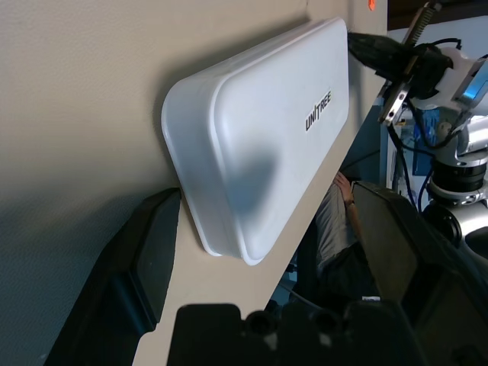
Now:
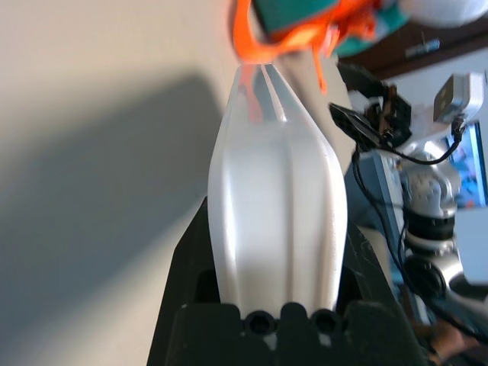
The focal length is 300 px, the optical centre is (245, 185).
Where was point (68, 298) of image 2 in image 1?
[78, 171]
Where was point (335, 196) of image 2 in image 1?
moved
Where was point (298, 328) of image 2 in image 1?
on the gripper
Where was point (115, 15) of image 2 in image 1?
out of view
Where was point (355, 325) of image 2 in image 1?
on the gripper
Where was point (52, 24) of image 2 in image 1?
out of view
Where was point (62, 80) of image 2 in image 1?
out of view
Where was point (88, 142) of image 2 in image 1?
out of view
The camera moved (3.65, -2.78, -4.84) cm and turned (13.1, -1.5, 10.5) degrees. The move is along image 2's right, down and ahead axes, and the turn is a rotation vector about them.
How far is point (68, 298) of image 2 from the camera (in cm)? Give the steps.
Same point in image 1: (78, 171)
Lens distortion: small
Corrected for the turn = (78, 171) rotated by (-13.1, 1.5, -10.5) degrees = (90, 270)
Parallax in y = 270 - 298 = -28 px
Pixels from centre = 270 - 185 = 85 px
Depth = (focal length * move down - pixels from centre * move ahead) / parallax = (300 * (-2.78) - 85 * (-4.84)) / (-28) = (-834 - (-411.4)) / (-28) = -422.6 / (-28) = 15.1 cm
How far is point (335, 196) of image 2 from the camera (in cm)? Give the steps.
Same point in image 1: it moved, so can't triangulate
Estimated depth: about 7.4 cm
